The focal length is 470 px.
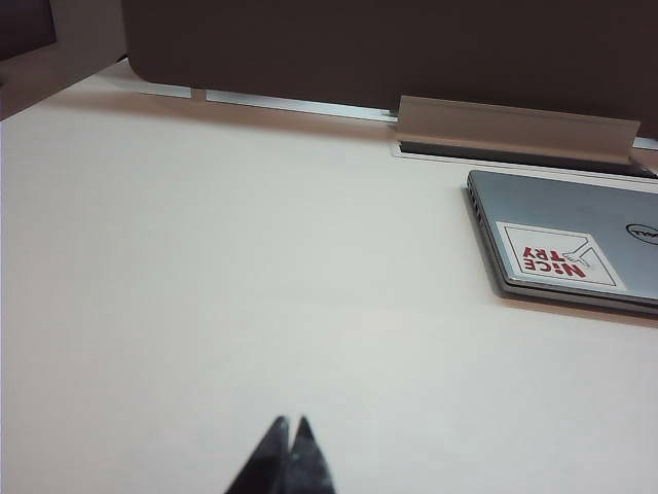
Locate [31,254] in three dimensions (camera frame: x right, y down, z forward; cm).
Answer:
(-24.3, 0.5, 37.3)

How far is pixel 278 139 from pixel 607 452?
52.8 centimetres

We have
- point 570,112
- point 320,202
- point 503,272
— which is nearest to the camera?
point 503,272

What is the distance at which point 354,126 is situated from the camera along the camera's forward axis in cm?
74.4

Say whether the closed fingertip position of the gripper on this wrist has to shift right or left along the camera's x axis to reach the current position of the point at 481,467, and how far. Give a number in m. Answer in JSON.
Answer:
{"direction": "right", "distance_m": 0.087}

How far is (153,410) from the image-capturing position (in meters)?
0.263

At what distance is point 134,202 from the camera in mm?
462

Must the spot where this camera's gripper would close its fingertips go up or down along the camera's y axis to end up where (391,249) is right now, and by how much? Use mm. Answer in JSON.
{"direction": "up", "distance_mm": 37}

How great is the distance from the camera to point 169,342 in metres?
0.308

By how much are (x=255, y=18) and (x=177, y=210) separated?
0.378m

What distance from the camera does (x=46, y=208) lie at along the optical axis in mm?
437

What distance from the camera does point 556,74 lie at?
712 mm

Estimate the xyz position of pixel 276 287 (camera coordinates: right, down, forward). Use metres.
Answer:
(-0.049, 0.031, 0.367)

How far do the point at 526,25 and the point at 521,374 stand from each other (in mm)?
561

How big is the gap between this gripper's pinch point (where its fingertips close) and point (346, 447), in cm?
17.5

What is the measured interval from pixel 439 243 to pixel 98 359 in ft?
0.997

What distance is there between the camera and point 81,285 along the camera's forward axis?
0.348 metres

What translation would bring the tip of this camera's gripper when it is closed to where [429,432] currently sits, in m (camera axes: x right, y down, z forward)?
(0.061, 0.067, 0.172)

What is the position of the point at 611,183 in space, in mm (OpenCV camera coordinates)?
(375, -89, 644)

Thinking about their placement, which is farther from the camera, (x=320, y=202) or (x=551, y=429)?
(x=320, y=202)

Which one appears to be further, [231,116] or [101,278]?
[231,116]

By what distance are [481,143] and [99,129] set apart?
56.0 cm

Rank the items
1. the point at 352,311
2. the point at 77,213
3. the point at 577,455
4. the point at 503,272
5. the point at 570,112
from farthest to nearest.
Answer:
the point at 570,112
the point at 77,213
the point at 503,272
the point at 352,311
the point at 577,455

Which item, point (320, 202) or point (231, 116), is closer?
point (320, 202)

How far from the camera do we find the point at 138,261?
378 millimetres

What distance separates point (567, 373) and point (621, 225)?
0.236 metres

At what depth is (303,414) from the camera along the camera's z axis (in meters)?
0.270
